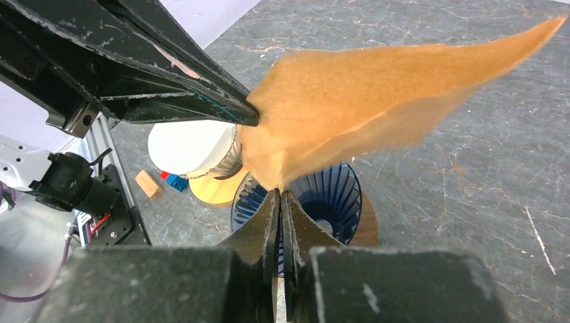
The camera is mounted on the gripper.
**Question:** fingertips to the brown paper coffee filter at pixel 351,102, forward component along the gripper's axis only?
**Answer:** 2.2 centimeters along the approach axis.

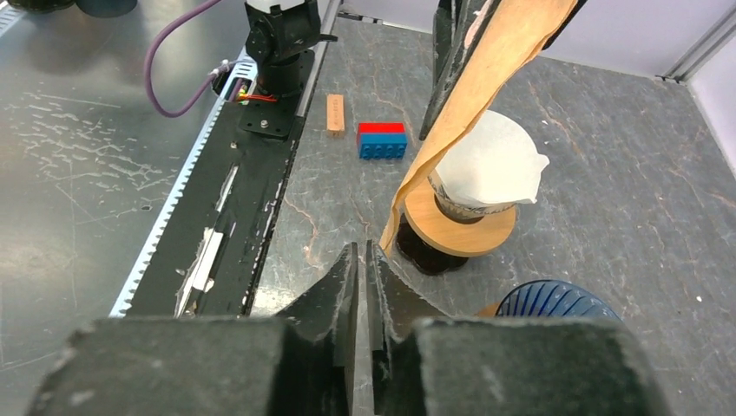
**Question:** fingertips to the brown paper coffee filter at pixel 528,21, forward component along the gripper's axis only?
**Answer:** 2.6 centimeters along the approach axis.

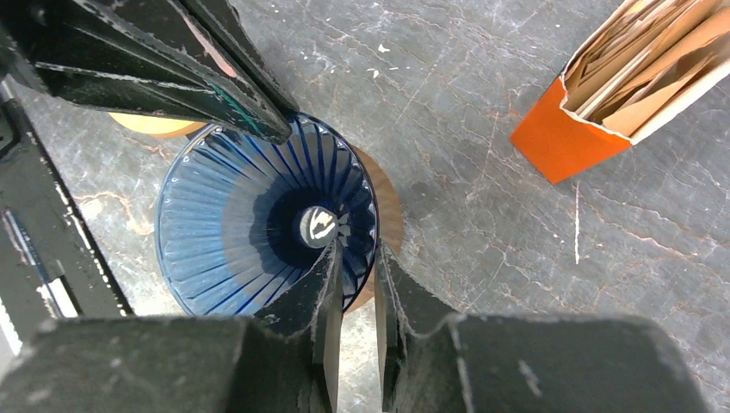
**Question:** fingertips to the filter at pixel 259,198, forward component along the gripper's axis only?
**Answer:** 4.8 centimeters along the approach axis.

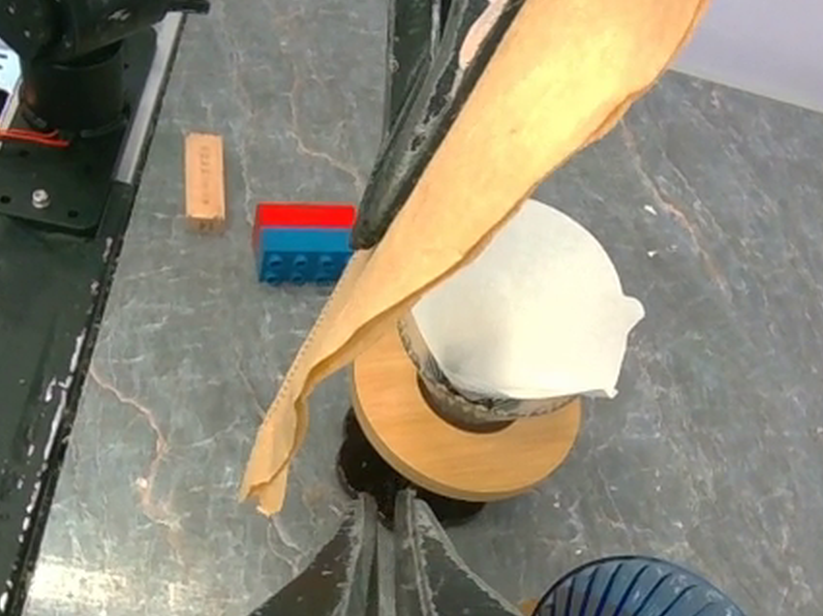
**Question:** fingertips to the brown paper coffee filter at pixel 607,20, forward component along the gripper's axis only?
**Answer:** 4.1 centimeters along the approach axis.

